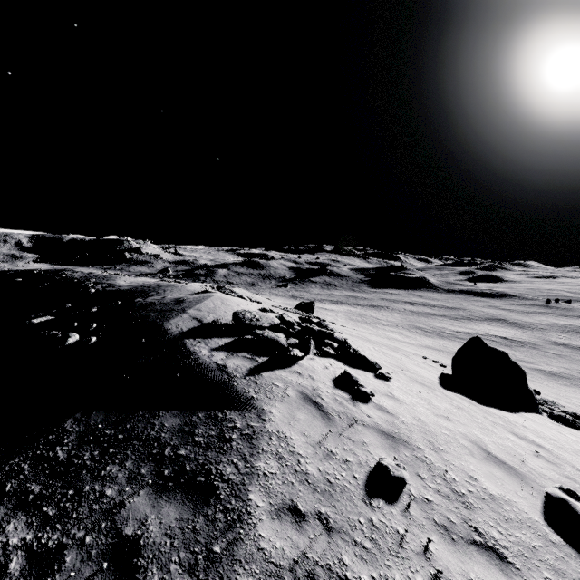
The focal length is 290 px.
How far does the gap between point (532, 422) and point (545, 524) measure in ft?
22.1

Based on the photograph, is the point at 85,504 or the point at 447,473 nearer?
the point at 85,504

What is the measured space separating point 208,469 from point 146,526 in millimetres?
1009

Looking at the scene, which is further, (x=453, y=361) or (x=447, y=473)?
(x=453, y=361)

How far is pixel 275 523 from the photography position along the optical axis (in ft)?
12.1

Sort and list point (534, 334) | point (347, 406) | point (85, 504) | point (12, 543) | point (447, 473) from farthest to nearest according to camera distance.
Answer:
point (534, 334), point (347, 406), point (447, 473), point (85, 504), point (12, 543)

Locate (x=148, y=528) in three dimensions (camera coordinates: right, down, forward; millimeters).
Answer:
(-1749, 2945, 3576)

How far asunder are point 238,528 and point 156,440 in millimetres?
2308

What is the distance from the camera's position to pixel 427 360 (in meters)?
20.4

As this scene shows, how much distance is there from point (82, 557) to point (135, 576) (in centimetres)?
73

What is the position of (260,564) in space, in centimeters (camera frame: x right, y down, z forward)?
(-33, 304, 321)

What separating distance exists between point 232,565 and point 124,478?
2.18 metres

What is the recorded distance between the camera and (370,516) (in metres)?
4.12

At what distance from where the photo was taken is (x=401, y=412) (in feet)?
24.3

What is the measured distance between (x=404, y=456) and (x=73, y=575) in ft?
17.1

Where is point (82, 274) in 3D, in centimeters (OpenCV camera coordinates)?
(-3082, -236, 4316)

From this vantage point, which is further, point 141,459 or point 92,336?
point 92,336

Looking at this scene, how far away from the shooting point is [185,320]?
10.4 meters

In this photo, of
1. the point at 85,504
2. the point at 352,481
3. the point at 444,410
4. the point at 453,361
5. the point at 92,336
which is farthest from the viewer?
the point at 453,361

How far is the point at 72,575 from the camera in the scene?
310 centimetres

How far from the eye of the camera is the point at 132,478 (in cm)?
432

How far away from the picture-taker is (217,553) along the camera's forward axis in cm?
329

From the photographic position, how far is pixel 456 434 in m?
7.11
